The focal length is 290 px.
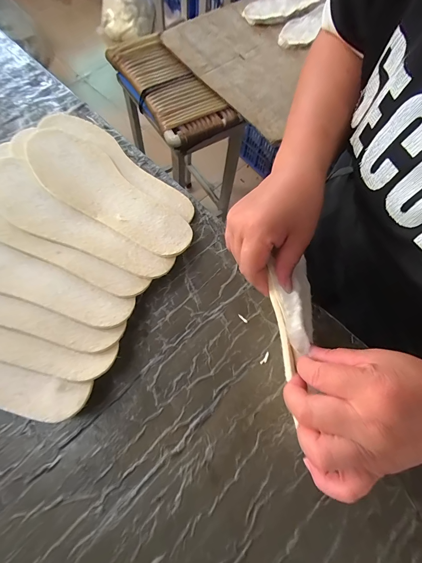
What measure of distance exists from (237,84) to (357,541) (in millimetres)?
900

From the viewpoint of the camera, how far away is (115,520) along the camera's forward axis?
269mm

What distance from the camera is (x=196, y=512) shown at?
10.81 inches

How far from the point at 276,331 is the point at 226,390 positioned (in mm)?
88

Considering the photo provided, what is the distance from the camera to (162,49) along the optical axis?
2.590ft

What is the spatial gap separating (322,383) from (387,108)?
20.5 centimetres

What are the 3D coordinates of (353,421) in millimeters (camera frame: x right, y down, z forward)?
(96, 94, 196)

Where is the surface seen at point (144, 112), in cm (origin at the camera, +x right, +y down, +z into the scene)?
(-17.6, -44.7, 77.0)

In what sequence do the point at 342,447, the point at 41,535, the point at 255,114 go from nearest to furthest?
1. the point at 342,447
2. the point at 41,535
3. the point at 255,114

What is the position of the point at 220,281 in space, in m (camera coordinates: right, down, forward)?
(0.011, 0.000, 0.357)

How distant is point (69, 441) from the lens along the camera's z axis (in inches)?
11.37

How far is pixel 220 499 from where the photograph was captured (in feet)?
0.915

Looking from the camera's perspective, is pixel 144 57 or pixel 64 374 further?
pixel 144 57

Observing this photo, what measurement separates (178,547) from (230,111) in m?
0.830

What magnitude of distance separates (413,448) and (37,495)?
32.1cm

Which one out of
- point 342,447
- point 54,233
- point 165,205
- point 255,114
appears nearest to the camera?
point 342,447

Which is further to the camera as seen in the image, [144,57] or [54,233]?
[144,57]

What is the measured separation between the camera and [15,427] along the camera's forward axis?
291 millimetres

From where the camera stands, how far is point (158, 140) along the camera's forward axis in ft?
4.790

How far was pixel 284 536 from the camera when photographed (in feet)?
0.884

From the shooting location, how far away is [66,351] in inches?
11.48

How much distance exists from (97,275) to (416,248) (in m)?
0.305

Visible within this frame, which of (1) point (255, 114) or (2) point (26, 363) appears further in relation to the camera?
(1) point (255, 114)
